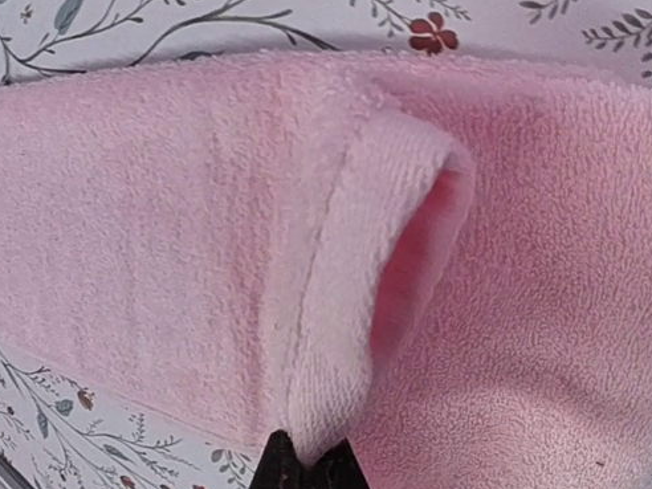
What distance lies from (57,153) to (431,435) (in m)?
0.185

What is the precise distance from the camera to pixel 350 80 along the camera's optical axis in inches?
4.75

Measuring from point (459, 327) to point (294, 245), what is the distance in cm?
5.5

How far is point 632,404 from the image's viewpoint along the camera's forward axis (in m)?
0.109

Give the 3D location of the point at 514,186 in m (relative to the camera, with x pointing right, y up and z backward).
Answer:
(0.050, 0.015, -0.111)

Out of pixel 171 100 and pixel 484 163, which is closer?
pixel 484 163

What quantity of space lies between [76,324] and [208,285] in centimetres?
8.7

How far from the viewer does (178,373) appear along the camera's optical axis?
17.4cm

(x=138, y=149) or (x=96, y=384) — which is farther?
(x=96, y=384)

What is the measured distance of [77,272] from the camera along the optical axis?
18.3cm

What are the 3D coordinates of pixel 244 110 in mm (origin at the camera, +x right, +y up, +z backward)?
(-26, 42, -136)

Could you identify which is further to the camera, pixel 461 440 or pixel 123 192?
pixel 123 192

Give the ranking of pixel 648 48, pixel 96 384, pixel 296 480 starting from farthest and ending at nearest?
1. pixel 96 384
2. pixel 648 48
3. pixel 296 480

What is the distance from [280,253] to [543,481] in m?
0.116

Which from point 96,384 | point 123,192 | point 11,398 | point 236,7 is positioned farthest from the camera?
point 11,398

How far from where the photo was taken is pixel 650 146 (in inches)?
3.84

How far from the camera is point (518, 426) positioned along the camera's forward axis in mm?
123

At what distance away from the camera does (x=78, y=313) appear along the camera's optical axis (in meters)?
0.189

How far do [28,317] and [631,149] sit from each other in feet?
0.894

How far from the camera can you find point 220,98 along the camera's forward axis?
13.8cm

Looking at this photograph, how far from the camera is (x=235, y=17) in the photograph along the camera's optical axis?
14.0cm

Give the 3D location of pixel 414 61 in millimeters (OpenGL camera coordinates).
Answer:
(26, 52, -121)

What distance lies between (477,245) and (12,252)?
0.222 metres
